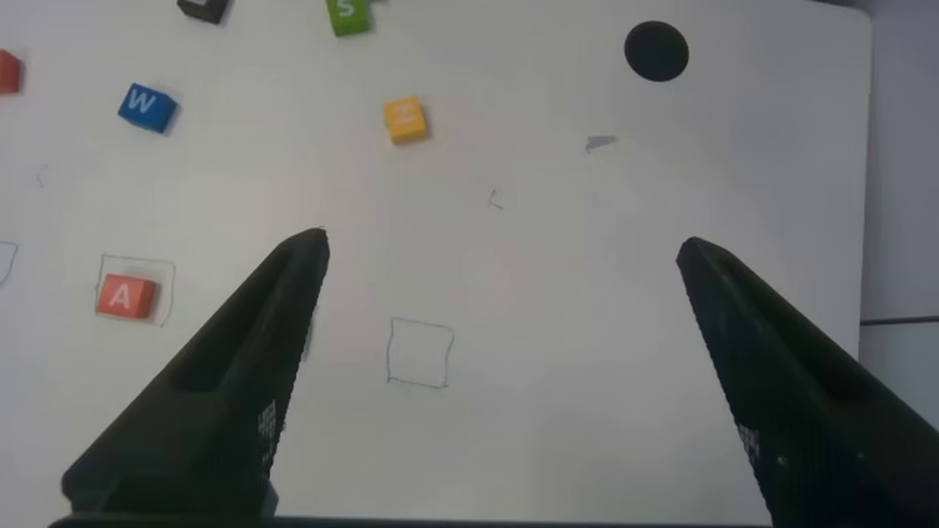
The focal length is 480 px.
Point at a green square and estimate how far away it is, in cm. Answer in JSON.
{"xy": [354, 27], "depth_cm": 40.0}
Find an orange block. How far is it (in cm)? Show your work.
Position in the image: (125, 299)
Edge pixels: (123, 315), (129, 278)
Size in the image = sqrt((129 - 123)^2 + (315 - 278)^2) = 37 px
Real size ≈ 2.8 cm
Depth = focal length * real size / size in the image = 480 * 2.8 / 37 = 36.3 cm
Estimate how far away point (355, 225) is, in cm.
38.7
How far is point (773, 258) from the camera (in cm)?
40.3
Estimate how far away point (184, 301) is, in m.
0.370
